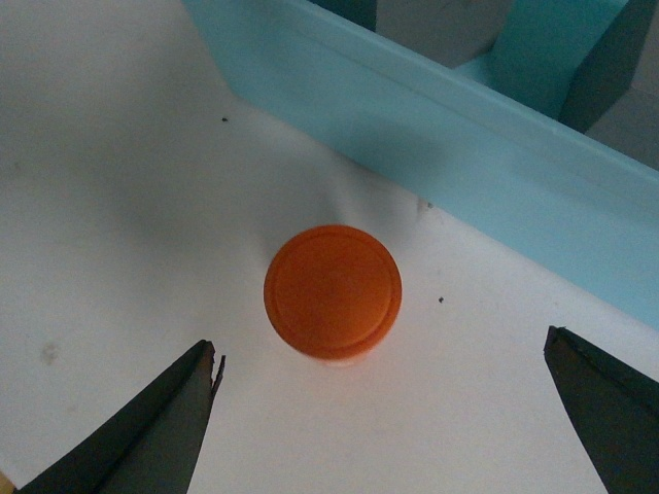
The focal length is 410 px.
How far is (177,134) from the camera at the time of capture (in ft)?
0.84

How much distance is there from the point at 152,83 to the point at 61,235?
11.3cm

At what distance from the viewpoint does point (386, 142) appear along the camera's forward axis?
0.20 meters

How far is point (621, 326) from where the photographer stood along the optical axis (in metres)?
0.21

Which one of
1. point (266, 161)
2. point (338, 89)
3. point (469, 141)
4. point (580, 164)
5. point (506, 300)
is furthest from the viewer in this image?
point (266, 161)

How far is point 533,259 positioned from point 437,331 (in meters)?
0.06

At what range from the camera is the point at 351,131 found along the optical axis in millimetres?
214

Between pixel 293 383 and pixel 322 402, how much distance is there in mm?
18

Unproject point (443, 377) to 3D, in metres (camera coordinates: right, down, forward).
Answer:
(0.058, 0.064, 0.210)

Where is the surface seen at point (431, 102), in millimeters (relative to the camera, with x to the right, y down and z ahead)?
(39, -58, 157)

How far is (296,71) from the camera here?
19.5 centimetres

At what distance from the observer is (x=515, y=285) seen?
0.22 metres

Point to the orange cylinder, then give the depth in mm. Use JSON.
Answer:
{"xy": [333, 290], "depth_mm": 142}

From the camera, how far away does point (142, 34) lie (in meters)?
0.28

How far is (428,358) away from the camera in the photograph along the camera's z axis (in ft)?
0.70

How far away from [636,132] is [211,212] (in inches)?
8.23

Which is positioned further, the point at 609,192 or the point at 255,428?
the point at 255,428

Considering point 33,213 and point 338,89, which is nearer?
point 338,89
